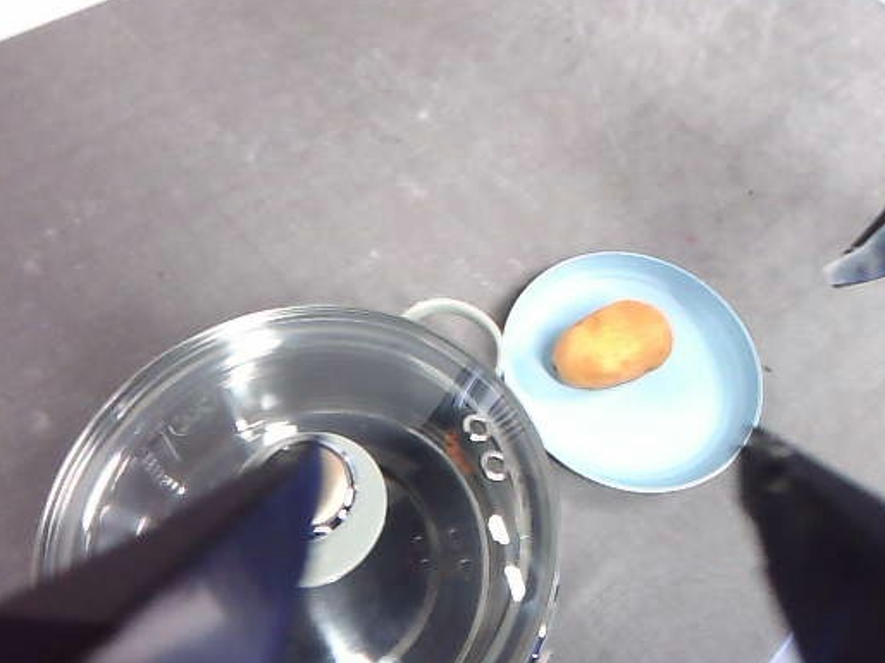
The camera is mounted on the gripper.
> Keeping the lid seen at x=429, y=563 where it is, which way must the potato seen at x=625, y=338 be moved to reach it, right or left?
left
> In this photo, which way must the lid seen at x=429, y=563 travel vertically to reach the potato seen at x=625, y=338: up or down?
up
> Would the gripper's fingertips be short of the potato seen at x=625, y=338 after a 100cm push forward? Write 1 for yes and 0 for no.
0
